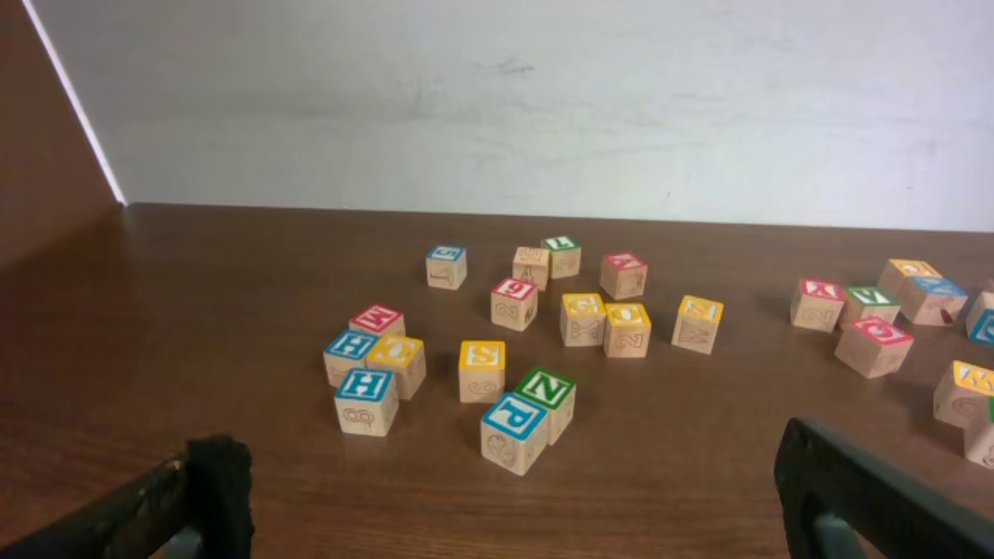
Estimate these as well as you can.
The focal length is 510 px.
Suppose the camera were aimed squarely at the yellow-faced cube at (x=699, y=315). Which way, left or right, should it pan to center the blue-faced cube at (x=367, y=404)? left
In the image, which direction should the green-topped cube at (x=547, y=388) be nudged to increase its distance from the blue-faced cube at (x=367, y=404), right or left? right
To widen the gap between the yellow-faced cube at (x=699, y=315) and the green-topped cube at (x=547, y=388) by moving only the green-topped cube at (x=547, y=388), should it be shoved right or left in the image? left
